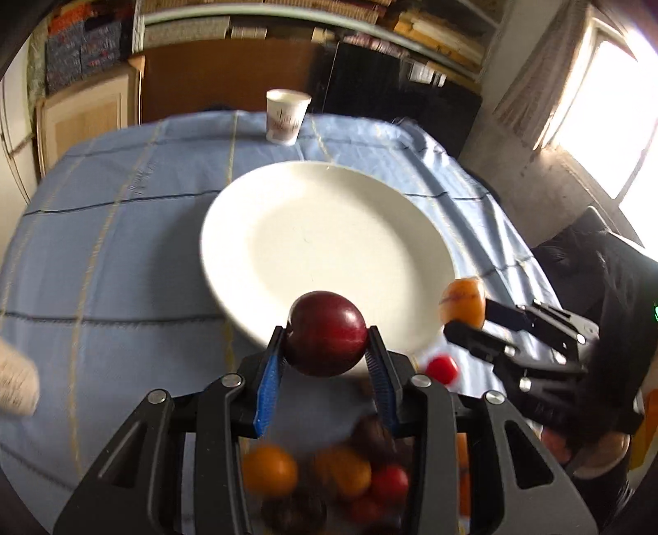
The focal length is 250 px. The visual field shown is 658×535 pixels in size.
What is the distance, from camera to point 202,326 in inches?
7.44

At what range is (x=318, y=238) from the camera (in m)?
0.27

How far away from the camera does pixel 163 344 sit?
170mm

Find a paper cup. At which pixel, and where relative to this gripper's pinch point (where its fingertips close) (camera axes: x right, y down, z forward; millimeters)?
[287, 117], offset (-60, -277, 214)

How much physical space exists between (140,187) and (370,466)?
394 millimetres

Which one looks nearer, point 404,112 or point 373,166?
point 373,166

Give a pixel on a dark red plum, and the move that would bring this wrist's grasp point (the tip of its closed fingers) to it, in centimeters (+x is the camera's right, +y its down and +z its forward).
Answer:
(327, 340), offset (0.1, -0.7, -3.0)

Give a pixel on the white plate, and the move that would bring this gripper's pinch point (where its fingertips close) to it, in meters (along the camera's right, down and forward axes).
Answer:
(263, 214), offset (-0.066, -0.096, 0.132)

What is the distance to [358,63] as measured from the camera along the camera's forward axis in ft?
2.82

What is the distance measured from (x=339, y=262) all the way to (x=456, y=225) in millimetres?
232

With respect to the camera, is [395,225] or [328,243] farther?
[395,225]

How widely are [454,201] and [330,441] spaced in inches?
15.94

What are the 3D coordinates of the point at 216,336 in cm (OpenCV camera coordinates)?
(-8.8, 5.2, 18.8)

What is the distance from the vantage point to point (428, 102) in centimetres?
107.9

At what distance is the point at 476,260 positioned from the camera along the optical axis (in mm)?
326

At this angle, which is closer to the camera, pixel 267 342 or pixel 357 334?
pixel 357 334

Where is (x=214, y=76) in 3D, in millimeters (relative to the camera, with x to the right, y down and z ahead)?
(-488, -853, 783)

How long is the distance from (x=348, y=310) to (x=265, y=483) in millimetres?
120

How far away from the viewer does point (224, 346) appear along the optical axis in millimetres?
184

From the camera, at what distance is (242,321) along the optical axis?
0.16 m
